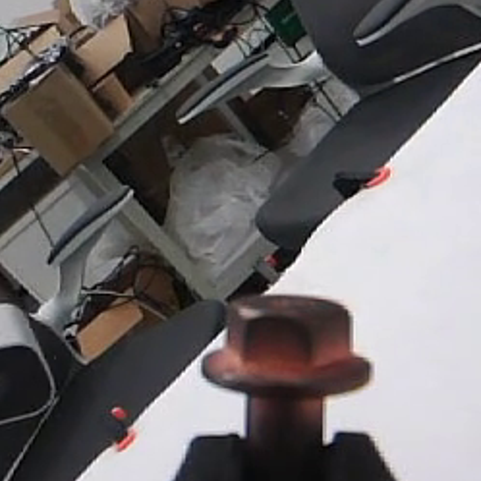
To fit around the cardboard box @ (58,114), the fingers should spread 0.21 m.
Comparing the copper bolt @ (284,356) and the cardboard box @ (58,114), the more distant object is the cardboard box.
